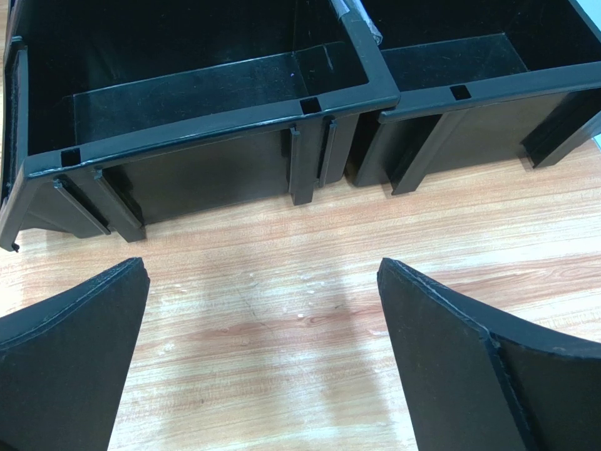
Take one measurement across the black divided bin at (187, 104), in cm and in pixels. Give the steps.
True size ≈ 16.6 cm
Edges: (5, 124), (355, 124)
Size in pixels = 355 - 5 = 350 px
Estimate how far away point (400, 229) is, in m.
0.22
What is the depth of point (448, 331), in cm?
9.3
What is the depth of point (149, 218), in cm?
21.3
